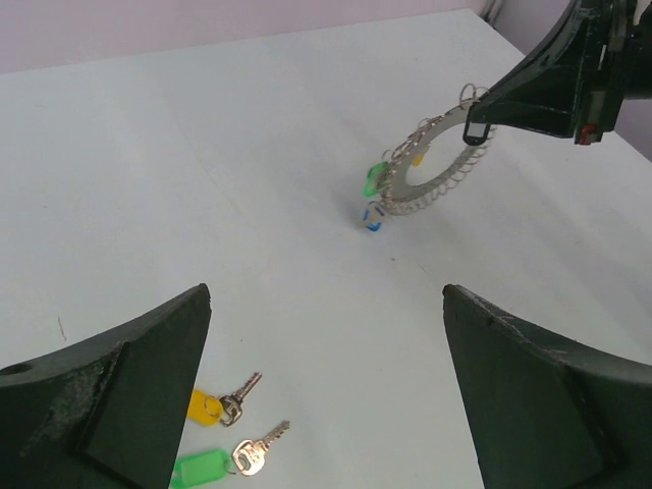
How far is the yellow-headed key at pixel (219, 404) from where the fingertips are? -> About 243 mm
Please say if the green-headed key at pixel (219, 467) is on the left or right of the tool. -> Left
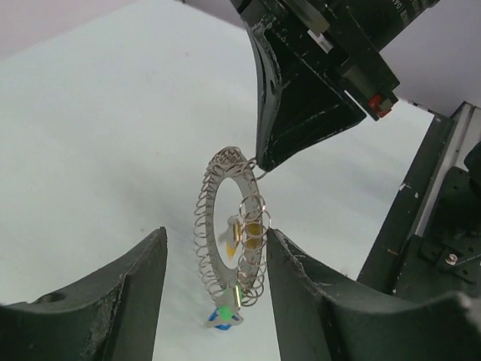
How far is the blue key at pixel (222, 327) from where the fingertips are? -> About 233 mm
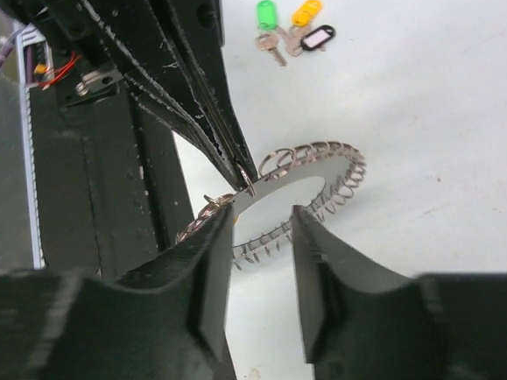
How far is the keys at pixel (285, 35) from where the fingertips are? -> About 322 mm
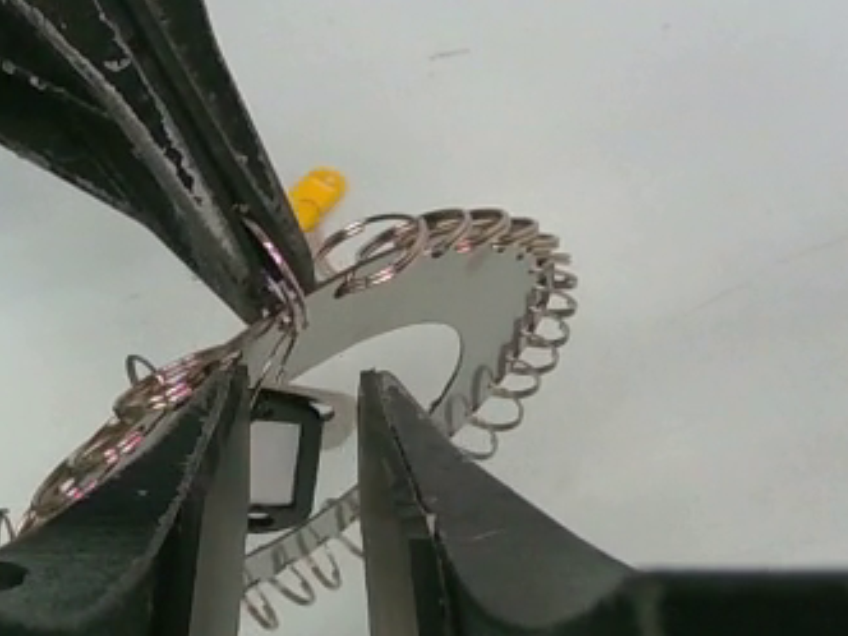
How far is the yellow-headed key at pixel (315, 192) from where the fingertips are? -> About 370 mm
